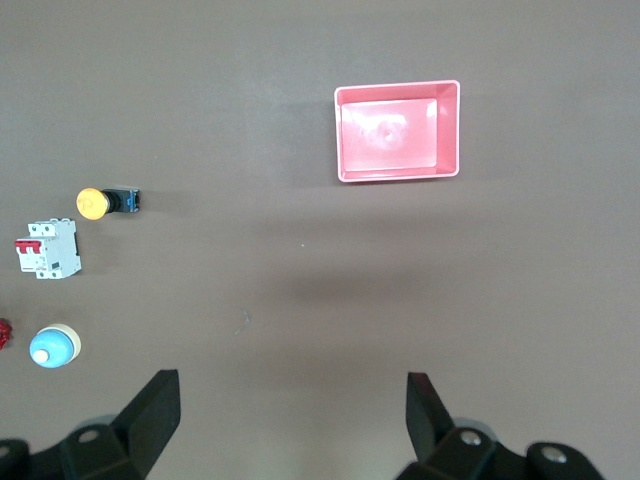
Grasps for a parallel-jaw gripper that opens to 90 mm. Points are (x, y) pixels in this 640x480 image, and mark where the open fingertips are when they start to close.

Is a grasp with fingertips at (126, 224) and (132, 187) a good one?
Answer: No

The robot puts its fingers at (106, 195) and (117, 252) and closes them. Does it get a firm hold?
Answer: No

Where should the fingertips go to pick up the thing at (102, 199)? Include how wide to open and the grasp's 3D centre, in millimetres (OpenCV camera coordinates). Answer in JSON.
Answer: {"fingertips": [[106, 229], [108, 173]], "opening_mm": 73, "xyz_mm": [-280, -52, 500]}

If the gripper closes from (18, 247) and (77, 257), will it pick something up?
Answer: Yes

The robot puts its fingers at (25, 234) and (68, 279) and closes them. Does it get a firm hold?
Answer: Yes

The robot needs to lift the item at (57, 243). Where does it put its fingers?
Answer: [[41, 217], [47, 280]]

